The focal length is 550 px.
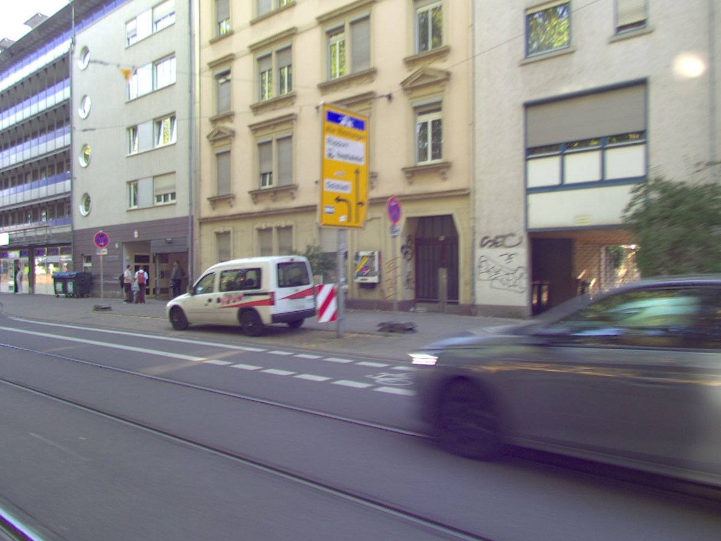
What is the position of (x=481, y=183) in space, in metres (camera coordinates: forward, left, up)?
(15.94, -3.44, 2.40)

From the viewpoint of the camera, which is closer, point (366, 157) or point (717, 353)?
point (717, 353)

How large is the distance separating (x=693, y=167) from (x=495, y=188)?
4.65 meters

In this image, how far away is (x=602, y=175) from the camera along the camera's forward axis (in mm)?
14046

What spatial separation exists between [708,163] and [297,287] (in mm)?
9538

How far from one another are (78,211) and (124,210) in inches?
204

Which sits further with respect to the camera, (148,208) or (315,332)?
(148,208)

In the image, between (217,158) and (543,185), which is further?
(217,158)

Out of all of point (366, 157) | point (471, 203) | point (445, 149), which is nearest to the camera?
point (366, 157)

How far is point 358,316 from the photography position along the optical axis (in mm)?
15127

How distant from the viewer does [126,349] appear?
1023 cm

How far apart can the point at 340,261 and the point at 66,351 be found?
9.71 meters

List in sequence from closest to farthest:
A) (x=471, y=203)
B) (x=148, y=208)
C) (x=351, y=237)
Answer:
1. (x=471, y=203)
2. (x=351, y=237)
3. (x=148, y=208)

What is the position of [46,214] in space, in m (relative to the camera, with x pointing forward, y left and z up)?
(34.08, 20.19, 3.48)

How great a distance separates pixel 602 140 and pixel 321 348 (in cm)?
887

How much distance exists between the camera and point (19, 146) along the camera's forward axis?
36666 mm

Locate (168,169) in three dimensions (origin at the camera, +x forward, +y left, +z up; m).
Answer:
(25.45, 9.08, 4.63)

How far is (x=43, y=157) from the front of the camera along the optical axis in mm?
35851

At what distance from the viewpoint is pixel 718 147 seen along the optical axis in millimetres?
12607

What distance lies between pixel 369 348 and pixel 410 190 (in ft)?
27.3

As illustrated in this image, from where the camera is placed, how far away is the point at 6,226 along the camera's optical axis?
1498 inches

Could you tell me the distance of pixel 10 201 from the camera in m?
37.6

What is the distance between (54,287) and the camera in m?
30.3
